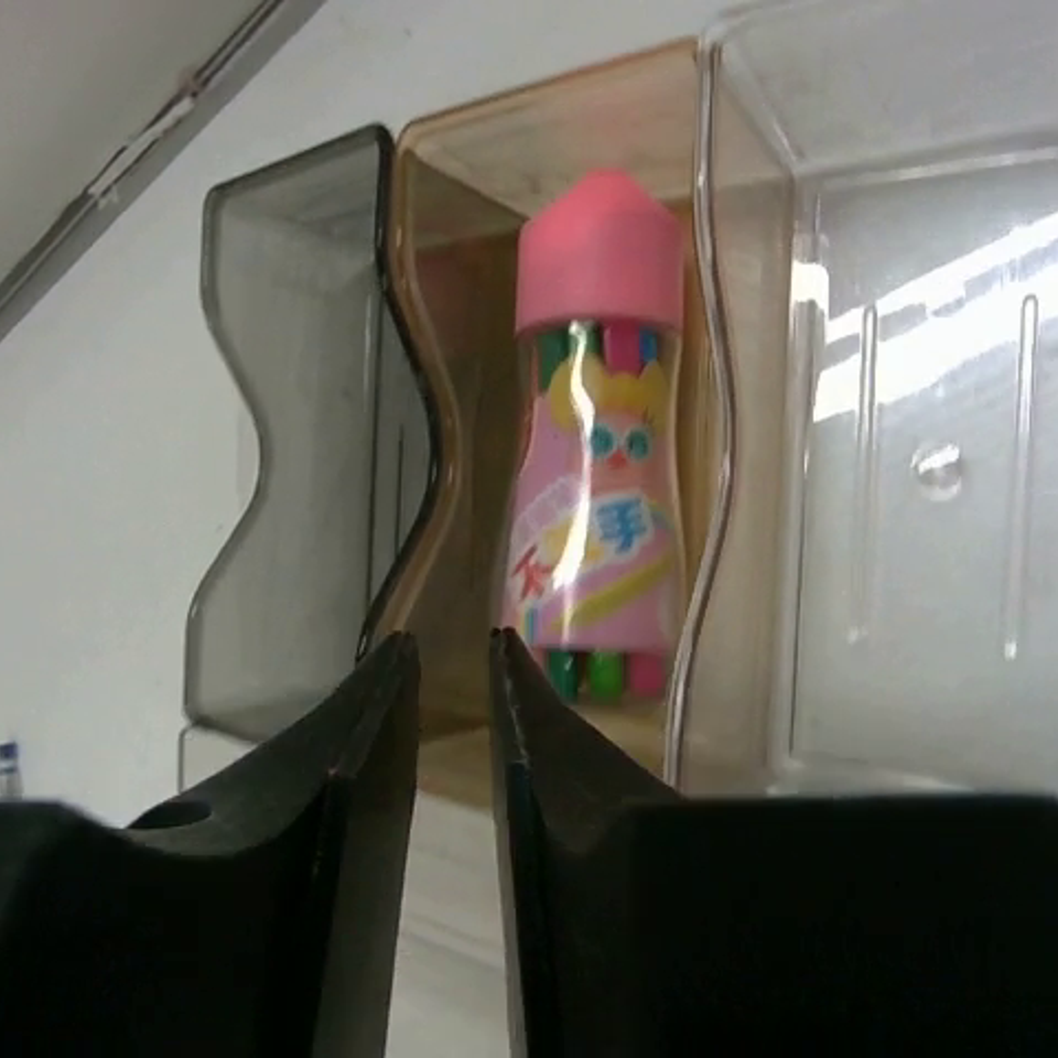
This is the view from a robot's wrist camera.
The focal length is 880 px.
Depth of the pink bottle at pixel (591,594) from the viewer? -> About 19.8 cm.
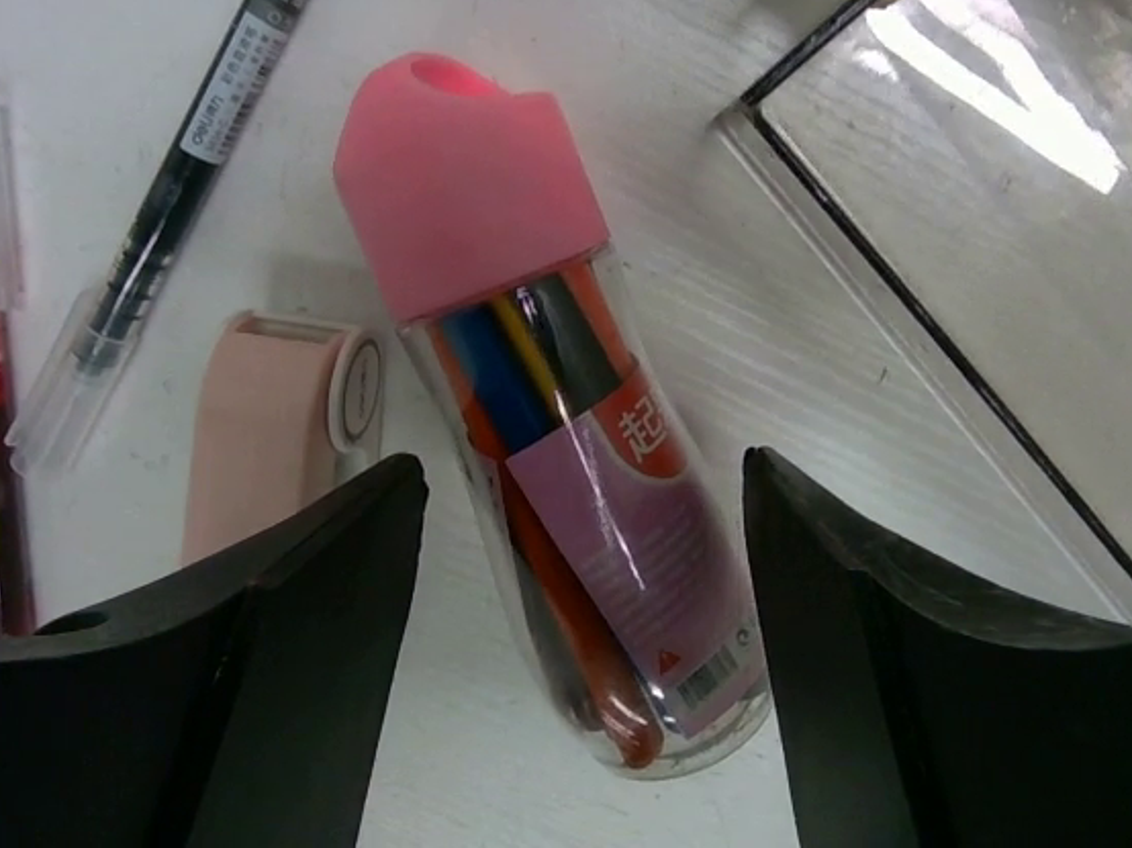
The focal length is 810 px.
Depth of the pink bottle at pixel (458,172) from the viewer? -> About 12.8 cm.
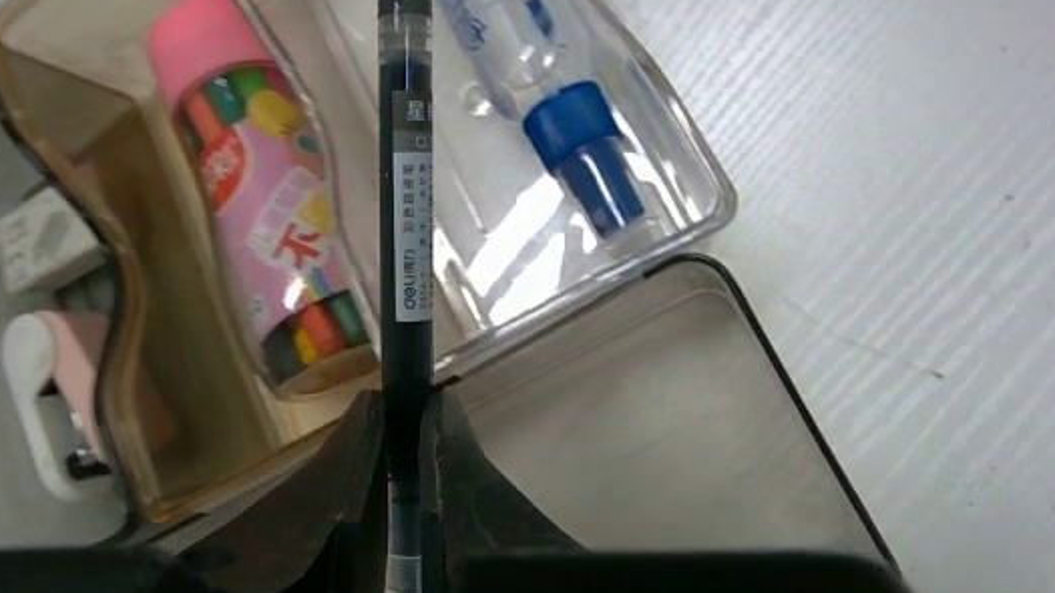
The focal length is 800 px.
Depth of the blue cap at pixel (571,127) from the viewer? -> About 20.3 cm.
